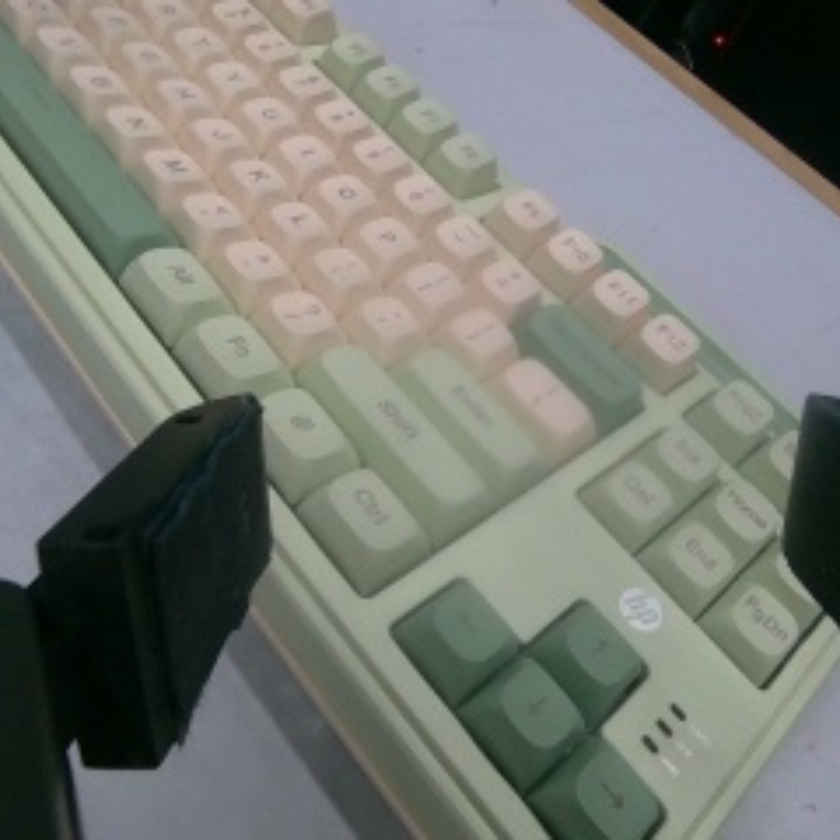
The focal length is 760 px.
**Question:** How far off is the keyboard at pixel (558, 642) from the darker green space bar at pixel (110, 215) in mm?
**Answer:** 138 mm

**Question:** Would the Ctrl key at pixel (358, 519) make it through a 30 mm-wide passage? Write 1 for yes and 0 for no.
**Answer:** 1

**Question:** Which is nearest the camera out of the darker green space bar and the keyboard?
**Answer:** the keyboard

